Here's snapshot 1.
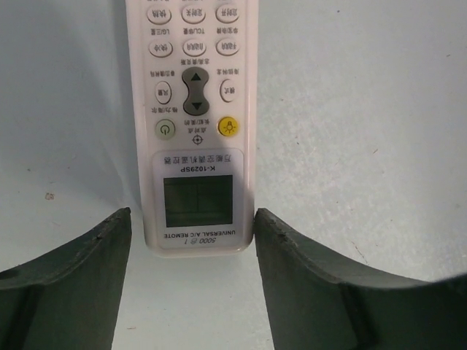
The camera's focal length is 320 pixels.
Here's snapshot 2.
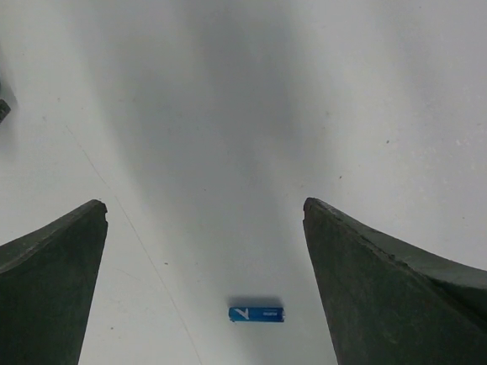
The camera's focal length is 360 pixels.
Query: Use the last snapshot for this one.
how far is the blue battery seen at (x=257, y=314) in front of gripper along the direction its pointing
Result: 5 millimetres
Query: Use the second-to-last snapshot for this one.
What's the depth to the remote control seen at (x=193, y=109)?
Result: 121 millimetres
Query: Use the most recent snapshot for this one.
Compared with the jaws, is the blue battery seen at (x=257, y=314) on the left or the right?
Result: right
